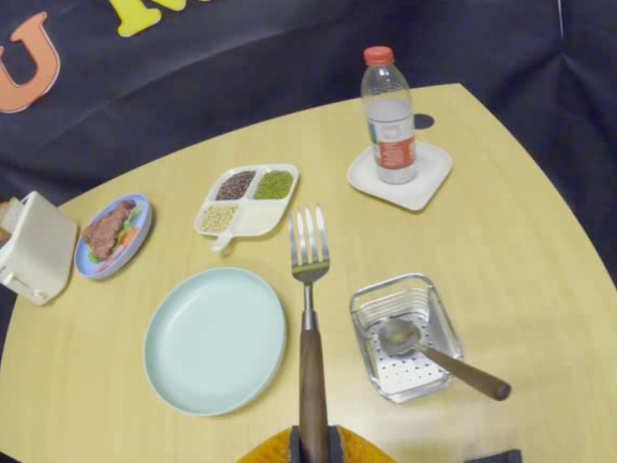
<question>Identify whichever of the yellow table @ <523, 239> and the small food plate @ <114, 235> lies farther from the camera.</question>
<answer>The small food plate</answer>
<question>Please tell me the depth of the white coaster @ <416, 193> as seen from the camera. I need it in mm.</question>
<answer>471 millimetres</answer>
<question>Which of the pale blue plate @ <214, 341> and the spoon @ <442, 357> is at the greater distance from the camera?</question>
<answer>The pale blue plate</answer>
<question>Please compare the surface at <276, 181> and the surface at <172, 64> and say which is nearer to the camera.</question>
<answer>The surface at <276, 181></answer>
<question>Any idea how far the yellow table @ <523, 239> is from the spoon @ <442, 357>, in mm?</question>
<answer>257 millimetres</answer>
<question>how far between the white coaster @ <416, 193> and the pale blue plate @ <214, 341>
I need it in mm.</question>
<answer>355 millimetres</answer>
